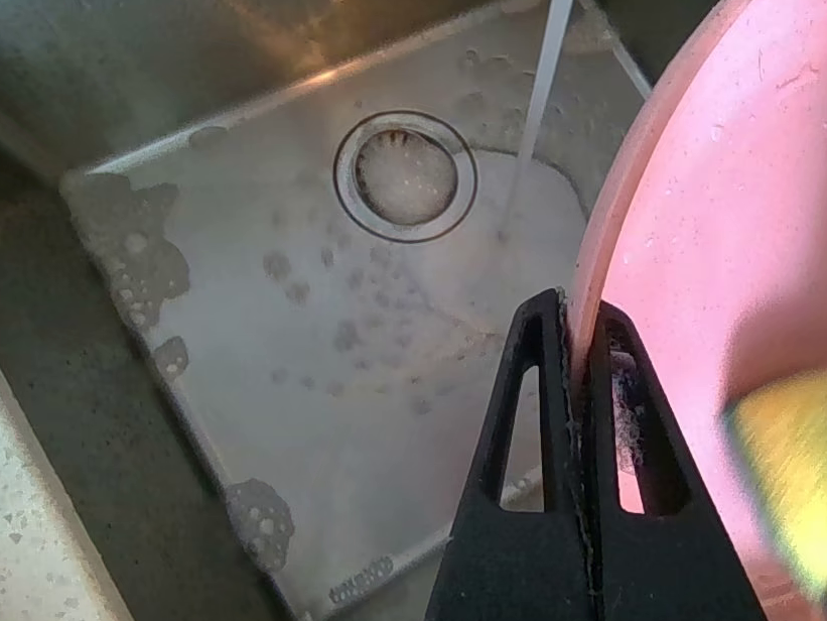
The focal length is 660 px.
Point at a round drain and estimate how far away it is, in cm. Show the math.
Pixel: (402, 165)
Endpoints: (334, 176), (475, 176)
Size in pixels = 475 - 334 = 141 px
Actual size: about 11.6 cm
Depth = focal length * actual size / size in pixels = 660 * 11.6 / 141 = 54.3 cm
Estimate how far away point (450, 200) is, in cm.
54.9
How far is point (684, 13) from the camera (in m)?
0.549
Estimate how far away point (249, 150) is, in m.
0.520
